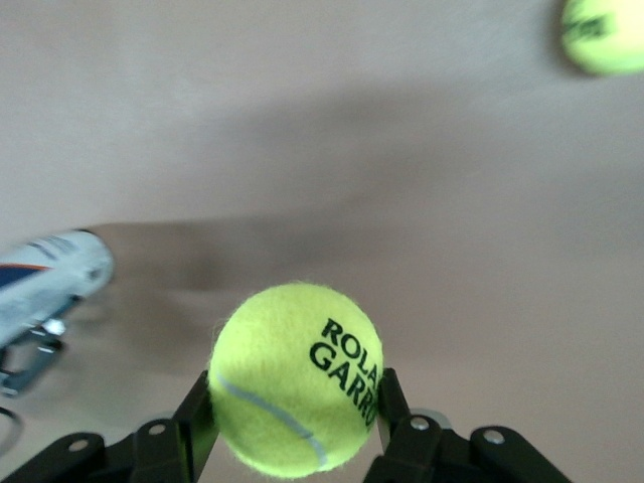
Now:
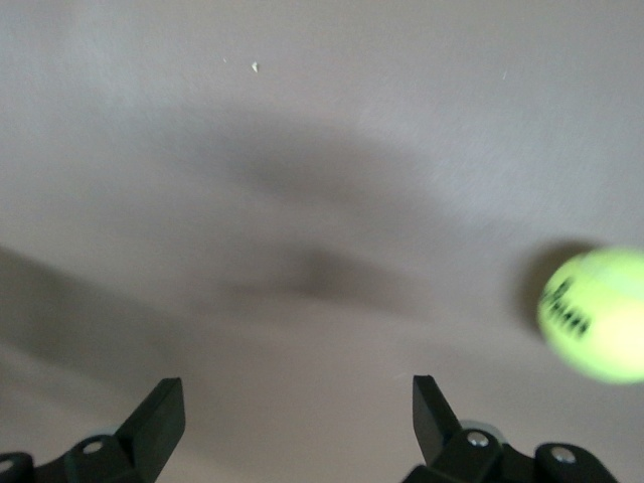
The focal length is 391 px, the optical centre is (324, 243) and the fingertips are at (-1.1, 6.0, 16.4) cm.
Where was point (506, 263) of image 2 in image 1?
[523, 18]
